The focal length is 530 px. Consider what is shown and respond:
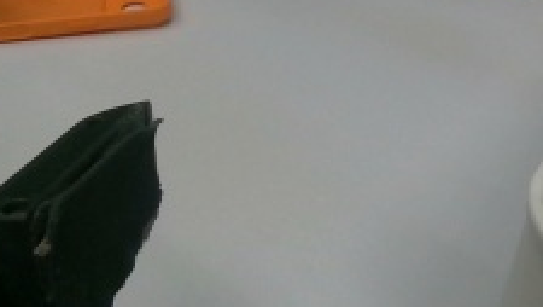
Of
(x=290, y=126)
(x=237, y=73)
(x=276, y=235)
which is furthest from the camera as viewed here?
(x=237, y=73)

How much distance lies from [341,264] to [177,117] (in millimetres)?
123

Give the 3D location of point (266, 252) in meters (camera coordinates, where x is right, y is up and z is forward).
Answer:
(-0.001, -0.038, 0.212)

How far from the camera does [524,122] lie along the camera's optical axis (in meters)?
0.27

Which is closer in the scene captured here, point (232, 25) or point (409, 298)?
point (409, 298)

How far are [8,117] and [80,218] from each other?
24.0 cm

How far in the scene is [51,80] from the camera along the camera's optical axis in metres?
0.31

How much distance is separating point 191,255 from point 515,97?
0.659 feet

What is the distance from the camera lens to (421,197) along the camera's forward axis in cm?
23.2

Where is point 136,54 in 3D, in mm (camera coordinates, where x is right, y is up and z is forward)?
(-83, 62, 331)

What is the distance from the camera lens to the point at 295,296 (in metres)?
0.20

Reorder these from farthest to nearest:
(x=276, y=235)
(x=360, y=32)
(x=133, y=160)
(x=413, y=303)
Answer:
(x=360, y=32) → (x=276, y=235) → (x=413, y=303) → (x=133, y=160)

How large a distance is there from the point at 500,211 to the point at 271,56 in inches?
6.58

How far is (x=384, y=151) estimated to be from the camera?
0.26 m

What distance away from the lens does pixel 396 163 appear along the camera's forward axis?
0.25 metres

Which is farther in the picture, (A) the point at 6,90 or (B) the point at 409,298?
(A) the point at 6,90

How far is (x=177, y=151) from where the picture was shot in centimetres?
26.0

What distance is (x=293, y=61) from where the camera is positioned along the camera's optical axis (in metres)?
0.32

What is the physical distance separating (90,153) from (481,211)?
7.49 inches

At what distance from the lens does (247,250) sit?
213 millimetres

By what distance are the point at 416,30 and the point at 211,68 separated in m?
0.15

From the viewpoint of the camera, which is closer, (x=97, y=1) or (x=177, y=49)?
(x=177, y=49)

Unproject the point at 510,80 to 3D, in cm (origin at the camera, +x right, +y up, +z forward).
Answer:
(14.5, 4.4, 30.3)
